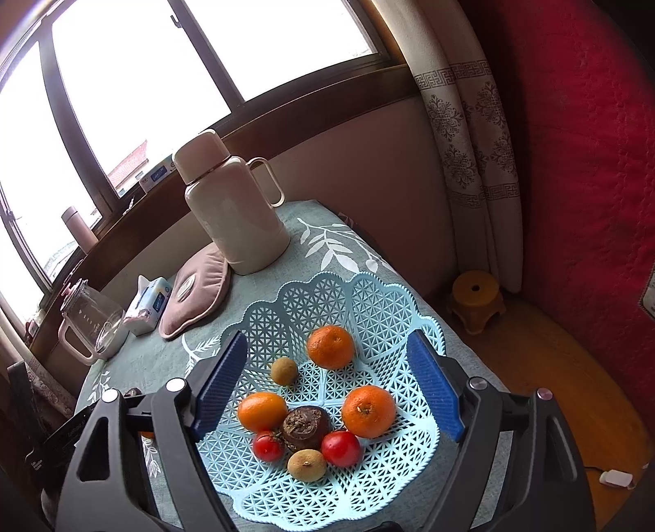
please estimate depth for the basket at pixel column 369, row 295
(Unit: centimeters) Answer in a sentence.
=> From the viewpoint of this photo, the basket at pixel column 369, row 295 is 21.6cm away.
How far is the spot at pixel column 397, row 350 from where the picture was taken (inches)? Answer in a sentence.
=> The distance from the camera to the spot at pixel column 397, row 350 is 7.4in.
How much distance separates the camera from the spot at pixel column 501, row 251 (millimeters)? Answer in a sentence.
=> Seen from the camera, the spot at pixel column 501, row 251 lies at a depth of 750mm.
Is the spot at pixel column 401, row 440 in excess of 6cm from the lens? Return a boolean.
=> True
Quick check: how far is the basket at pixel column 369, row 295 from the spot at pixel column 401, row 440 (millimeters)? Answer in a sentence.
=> Between the basket at pixel column 369, row 295 and the spot at pixel column 401, row 440, the distance is 123mm.
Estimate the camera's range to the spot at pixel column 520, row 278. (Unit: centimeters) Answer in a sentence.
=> In this image, the depth of the spot at pixel column 520, row 278 is roughly 77.2cm.
